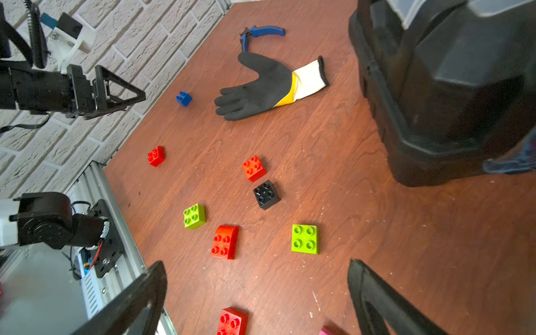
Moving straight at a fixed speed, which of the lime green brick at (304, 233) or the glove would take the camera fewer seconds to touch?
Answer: the lime green brick
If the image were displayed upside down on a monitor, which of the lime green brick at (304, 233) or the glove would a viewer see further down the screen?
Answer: the glove
